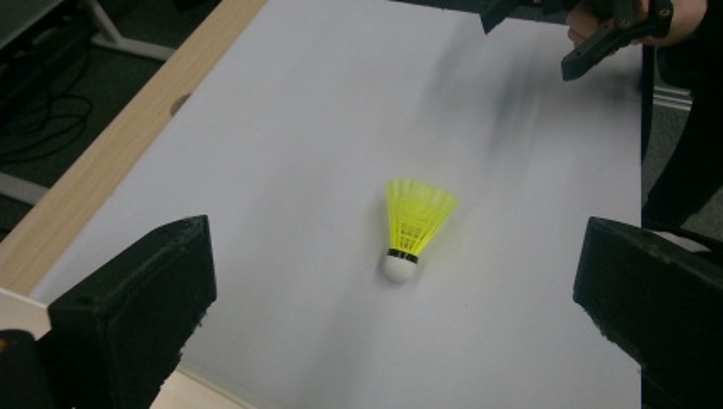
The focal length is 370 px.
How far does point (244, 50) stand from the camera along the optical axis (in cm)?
50.0

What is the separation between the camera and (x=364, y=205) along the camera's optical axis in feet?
1.202

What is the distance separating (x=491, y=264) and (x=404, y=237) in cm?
8.4

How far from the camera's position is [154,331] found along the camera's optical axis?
0.064m

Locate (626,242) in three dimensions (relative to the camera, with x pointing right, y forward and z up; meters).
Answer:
(0.053, 0.073, -0.008)

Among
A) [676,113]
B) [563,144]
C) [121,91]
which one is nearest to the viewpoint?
[563,144]

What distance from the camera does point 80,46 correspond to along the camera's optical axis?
5.747 ft

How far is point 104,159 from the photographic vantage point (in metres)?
0.452

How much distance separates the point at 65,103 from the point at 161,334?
2.007 metres

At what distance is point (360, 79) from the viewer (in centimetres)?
45.4

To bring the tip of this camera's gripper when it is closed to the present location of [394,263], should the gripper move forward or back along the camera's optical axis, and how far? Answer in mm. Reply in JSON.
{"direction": "forward", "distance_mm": 191}

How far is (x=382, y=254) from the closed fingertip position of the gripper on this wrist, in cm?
22.8

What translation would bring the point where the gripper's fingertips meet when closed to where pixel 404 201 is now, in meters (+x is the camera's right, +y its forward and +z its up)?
(0.026, 0.193, 0.010)

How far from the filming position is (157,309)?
0.065 m

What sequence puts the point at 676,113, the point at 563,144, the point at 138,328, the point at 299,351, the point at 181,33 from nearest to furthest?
the point at 138,328, the point at 299,351, the point at 563,144, the point at 676,113, the point at 181,33

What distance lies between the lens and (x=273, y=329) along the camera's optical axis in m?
0.313

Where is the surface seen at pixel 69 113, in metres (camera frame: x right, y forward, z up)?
(-1.232, 1.545, 0.386)

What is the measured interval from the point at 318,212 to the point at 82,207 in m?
0.275

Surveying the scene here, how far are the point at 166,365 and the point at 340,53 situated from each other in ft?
1.539

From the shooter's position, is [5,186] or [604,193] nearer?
[604,193]

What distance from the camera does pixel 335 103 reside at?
44.0 centimetres

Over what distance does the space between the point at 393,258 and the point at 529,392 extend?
0.141 meters

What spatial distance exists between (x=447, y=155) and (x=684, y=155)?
1.026ft

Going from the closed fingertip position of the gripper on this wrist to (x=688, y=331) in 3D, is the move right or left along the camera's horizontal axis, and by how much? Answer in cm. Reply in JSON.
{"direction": "right", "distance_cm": 4.6}

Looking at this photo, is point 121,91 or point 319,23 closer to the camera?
point 319,23

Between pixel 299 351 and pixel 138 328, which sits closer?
pixel 138 328

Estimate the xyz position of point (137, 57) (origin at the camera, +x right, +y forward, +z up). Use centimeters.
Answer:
(-103.2, 168.7, 68.0)
